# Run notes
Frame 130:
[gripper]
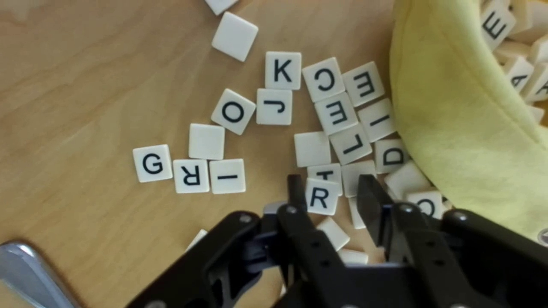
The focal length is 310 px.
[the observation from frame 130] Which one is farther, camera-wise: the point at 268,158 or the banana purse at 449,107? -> That's the point at 268,158.
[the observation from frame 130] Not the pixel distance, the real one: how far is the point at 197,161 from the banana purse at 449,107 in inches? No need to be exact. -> Looks like 5 in.
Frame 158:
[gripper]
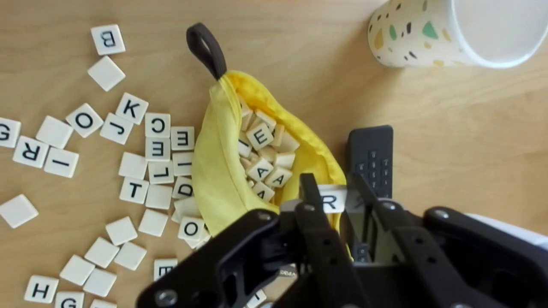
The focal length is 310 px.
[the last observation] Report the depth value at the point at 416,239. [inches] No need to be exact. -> That's 4 in.
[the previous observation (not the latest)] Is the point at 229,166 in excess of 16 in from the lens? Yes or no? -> No.
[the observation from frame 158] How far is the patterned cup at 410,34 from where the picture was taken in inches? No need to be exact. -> Estimated at 9 in.
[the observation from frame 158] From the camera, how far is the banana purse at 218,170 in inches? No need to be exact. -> It's 9 in away.
